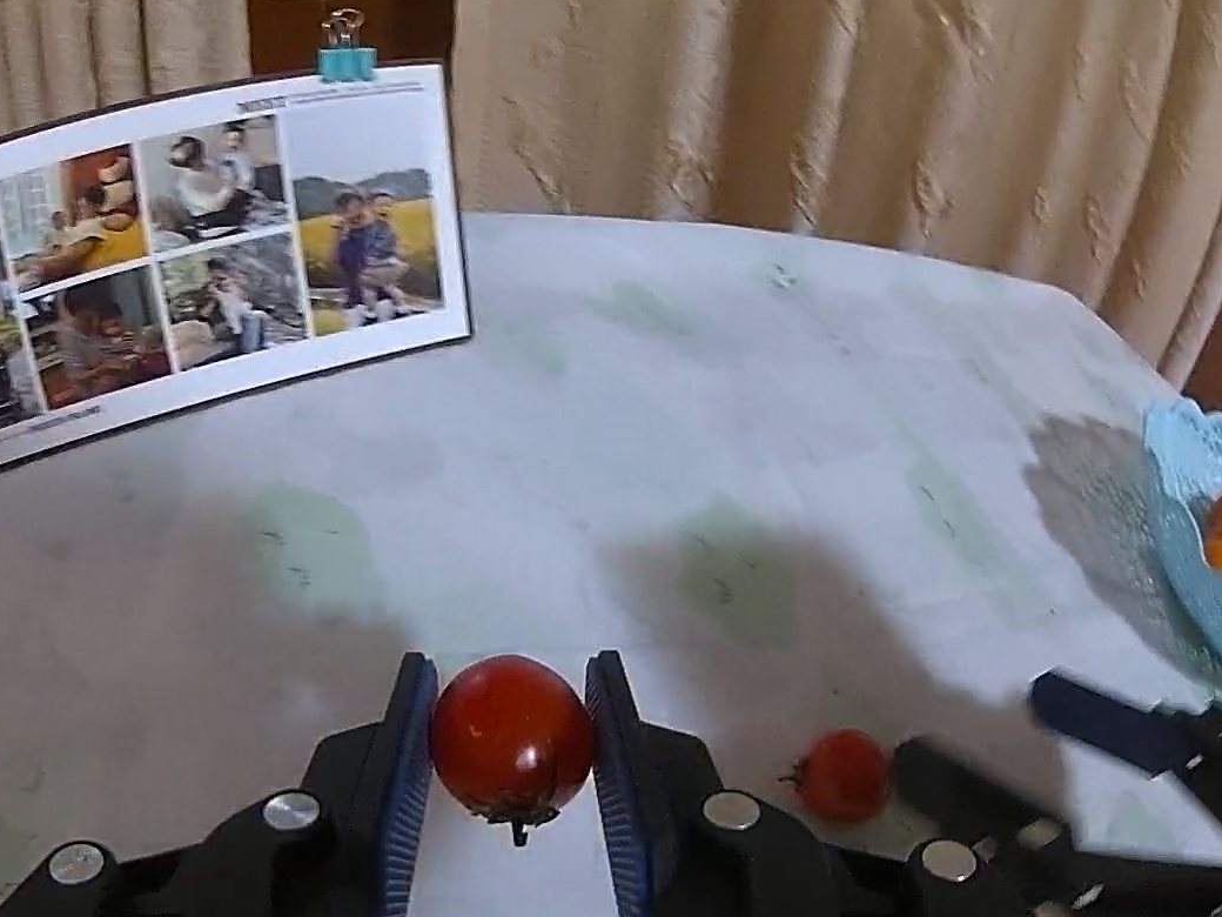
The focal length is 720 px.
Width-wise, the red tomato at (515, 740) comes in at 1 inch.
The photo collage board at (96, 273) lies at roughly 10 inches from the camera.
Looking through the camera, the red tomato at (515, 740) is about 4 inches away.
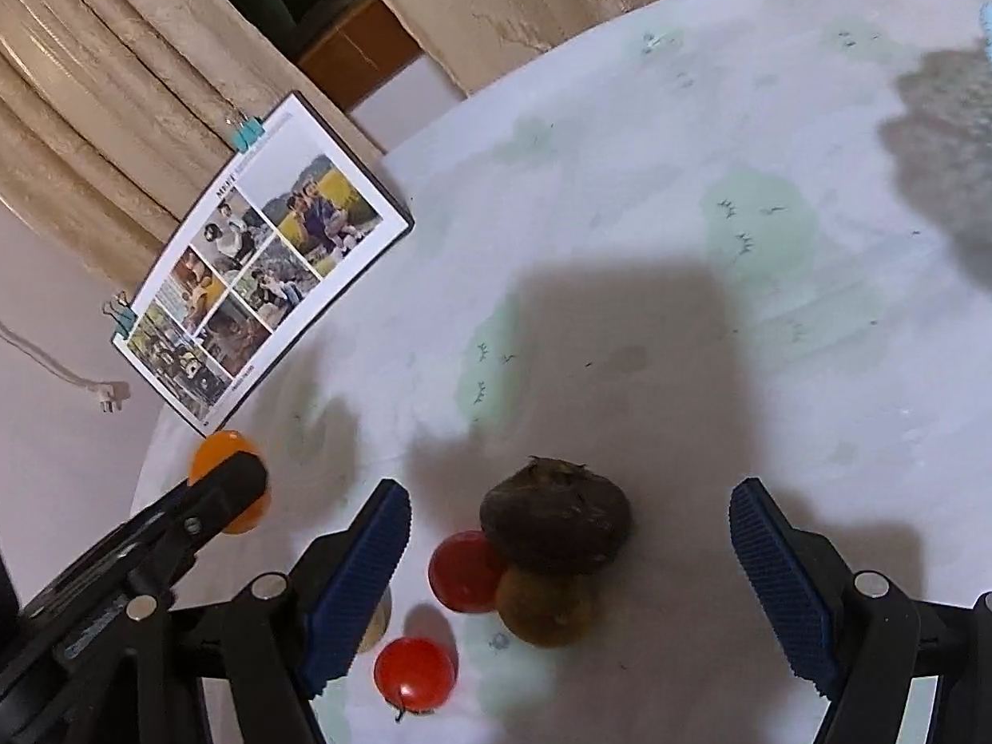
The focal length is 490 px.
The dark brown fruit at (554, 517) lies at roughly 5 inches from the camera.
Looking through the camera, the orange at (226, 441) is about 6 inches away.
